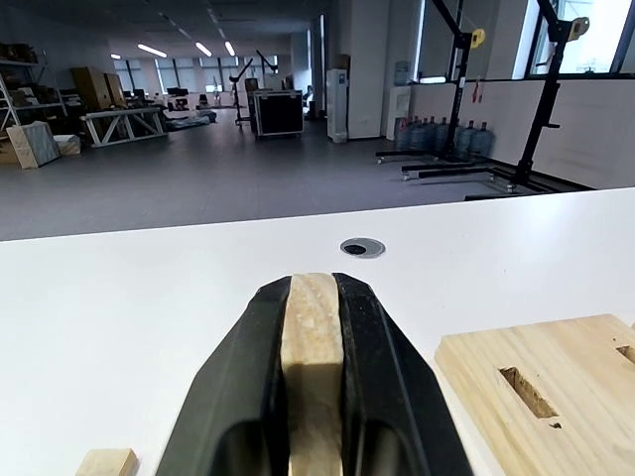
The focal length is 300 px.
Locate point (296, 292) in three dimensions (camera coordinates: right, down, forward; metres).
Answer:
(-0.006, 0.009, 0.081)

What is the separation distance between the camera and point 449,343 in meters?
0.212

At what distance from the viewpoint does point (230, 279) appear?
340mm

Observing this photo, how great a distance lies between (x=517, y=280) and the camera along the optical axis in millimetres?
319

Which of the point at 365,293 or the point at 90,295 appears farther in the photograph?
the point at 90,295

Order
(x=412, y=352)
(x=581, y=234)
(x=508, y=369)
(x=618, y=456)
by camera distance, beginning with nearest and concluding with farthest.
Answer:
(x=412, y=352), (x=618, y=456), (x=508, y=369), (x=581, y=234)

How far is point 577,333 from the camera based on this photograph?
0.214 m

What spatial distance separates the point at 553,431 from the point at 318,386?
6.50 inches

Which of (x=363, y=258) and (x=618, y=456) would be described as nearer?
(x=618, y=456)

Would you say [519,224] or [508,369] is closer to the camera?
[508,369]

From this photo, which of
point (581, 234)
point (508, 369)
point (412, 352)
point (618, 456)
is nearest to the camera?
point (412, 352)

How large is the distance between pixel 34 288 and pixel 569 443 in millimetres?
486

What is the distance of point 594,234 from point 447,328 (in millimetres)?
308

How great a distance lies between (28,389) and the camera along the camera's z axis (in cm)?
22.0

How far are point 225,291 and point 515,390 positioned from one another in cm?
26.3

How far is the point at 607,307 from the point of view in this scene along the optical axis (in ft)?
0.906

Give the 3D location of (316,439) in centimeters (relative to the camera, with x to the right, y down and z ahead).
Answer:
(0.0, 4.0, 6.7)

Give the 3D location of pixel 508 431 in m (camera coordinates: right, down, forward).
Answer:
(0.101, 0.091, 0.159)

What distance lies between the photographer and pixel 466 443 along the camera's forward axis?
0.174 metres

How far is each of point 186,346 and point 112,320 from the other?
0.296 ft

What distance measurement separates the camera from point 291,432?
66 mm

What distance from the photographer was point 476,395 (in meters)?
0.181

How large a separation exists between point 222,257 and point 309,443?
0.343 meters
